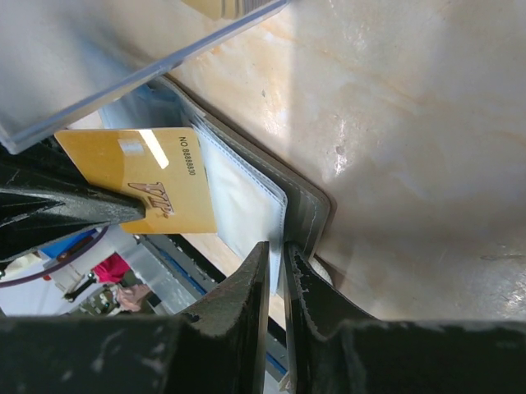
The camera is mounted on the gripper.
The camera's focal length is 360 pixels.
the gold credit card at pixel (141, 163) lateral side relative to the gripper	left
sensor-to-gold credit card at pixel (141, 163) distance	6.1 inches
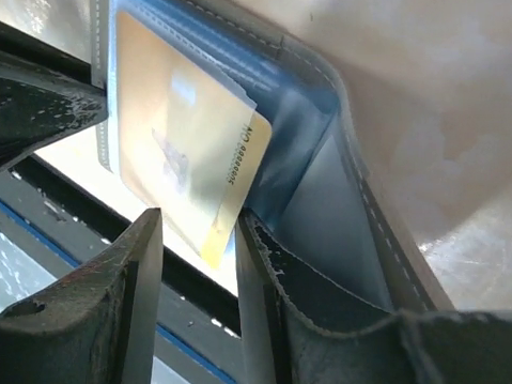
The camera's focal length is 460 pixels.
sensor-to-gold credit card at pixel (192, 133) distance	5.3 inches
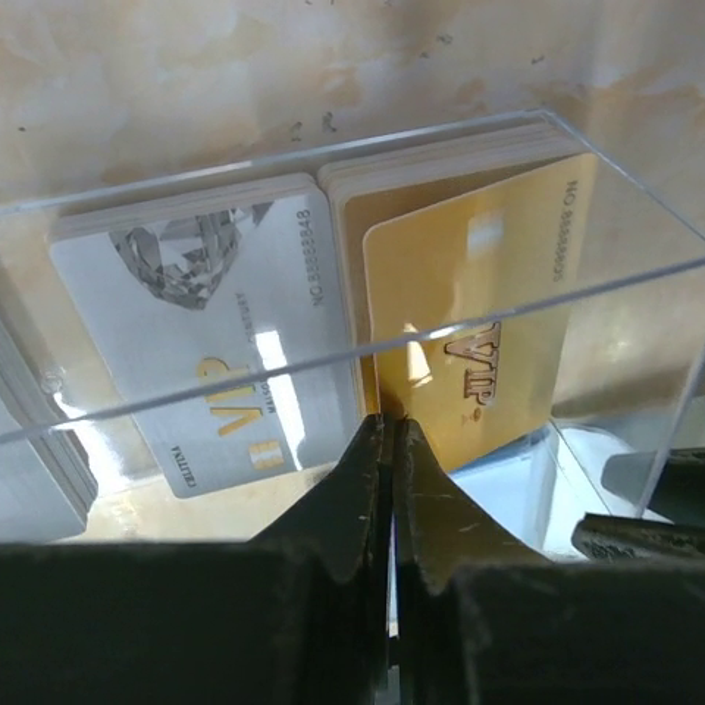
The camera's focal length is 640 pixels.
sensor-to-gold card at pixel (478, 256) distance	5.4 inches
